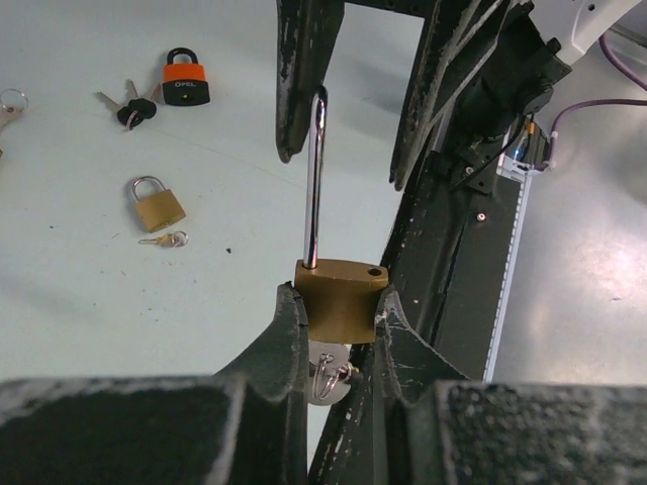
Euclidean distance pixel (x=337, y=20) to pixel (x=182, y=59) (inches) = 15
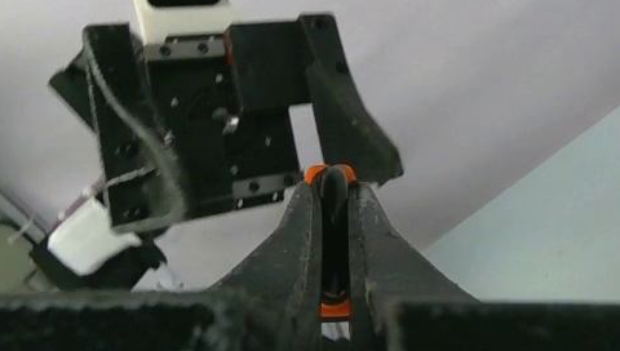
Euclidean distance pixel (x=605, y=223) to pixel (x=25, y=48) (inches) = 30
